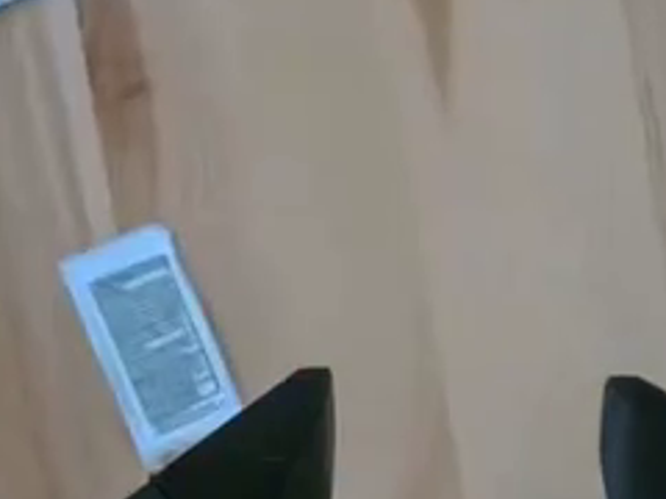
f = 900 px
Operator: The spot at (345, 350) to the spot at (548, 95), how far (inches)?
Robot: 4.2
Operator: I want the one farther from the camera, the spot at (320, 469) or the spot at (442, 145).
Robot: spot at (442, 145)
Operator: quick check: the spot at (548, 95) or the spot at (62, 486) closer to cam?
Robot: spot at (62, 486)
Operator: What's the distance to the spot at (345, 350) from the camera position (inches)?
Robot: 10.7
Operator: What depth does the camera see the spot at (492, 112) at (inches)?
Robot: 11.3
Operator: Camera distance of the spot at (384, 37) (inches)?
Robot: 11.0
